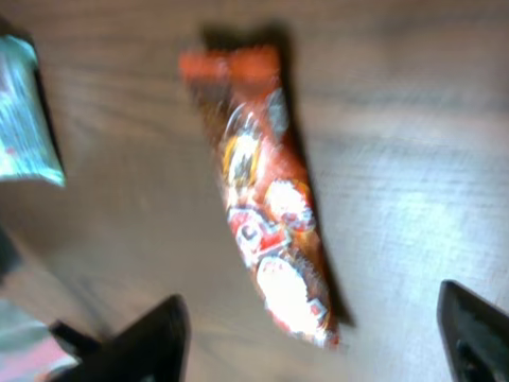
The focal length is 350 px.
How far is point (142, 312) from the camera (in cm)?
38.1
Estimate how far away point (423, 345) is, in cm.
18.5
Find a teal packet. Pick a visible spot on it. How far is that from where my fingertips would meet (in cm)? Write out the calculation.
Where the fingertips would meet: at (301, 316), depth: about 9.5 cm
Teal packet: at (10, 146), depth: about 25.3 cm
Ahead = object depth - fingertip depth = 25.3 - 9.5 = 15.8 cm
Right of the fingertips: about -21.7 cm
Down from the fingertips: about -6.7 cm
Distance = sqrt(ahead^2 + right^2 + down^2) = sqrt(15.8^2 + (-21.7)^2 + (-6.7)^2) = 27.7 cm
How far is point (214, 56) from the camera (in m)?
0.140
